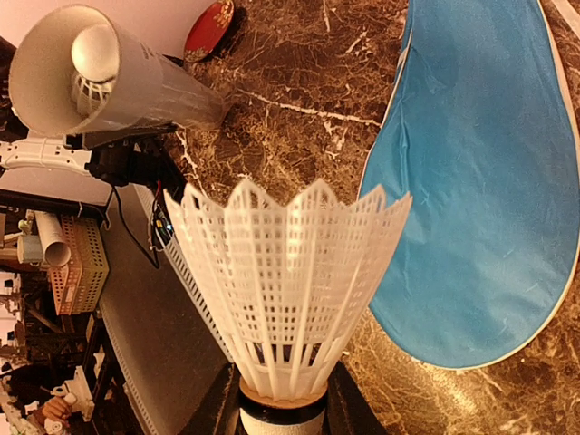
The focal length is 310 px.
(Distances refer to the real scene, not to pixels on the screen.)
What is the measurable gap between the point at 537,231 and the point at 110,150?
578 mm

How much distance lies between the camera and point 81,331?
293.7 cm

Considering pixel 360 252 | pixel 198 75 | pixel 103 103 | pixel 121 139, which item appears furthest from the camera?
pixel 198 75

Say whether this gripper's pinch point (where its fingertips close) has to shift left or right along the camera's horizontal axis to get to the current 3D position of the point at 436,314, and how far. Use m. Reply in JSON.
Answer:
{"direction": "right", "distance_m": 0.136}

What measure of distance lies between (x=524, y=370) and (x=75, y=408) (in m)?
1.12

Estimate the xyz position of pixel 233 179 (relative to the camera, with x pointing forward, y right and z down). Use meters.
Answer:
(0.447, -0.070, -0.055)

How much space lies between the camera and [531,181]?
0.20m

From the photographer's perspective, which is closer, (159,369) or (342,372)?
(342,372)

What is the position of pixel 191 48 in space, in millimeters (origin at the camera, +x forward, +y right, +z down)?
(577, -191, -361)

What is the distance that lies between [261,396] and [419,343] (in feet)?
0.73

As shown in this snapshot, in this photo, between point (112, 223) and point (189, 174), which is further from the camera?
point (112, 223)

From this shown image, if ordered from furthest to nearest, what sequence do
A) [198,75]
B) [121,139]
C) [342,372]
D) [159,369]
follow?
[198,75]
[159,369]
[121,139]
[342,372]

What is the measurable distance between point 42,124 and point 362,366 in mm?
332

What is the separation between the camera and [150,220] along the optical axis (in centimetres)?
58.8

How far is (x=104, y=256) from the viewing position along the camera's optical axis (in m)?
0.73

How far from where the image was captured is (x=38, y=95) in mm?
115

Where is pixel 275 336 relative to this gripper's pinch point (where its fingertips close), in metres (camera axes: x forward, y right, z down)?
(-0.026, -0.002, -0.025)

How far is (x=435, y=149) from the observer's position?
26.1 centimetres

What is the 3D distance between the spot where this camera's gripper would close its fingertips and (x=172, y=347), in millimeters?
483

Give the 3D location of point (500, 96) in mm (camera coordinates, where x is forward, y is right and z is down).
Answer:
(220, 201, -111)

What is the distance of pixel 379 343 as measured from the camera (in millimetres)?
284

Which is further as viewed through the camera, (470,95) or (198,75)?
(198,75)

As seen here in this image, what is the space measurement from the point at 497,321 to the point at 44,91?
346mm

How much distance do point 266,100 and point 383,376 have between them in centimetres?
38.4

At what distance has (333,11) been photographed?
0.37m

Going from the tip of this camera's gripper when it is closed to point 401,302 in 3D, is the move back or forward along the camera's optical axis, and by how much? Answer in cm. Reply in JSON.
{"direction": "forward", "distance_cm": 17.1}

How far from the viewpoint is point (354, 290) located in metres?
0.06
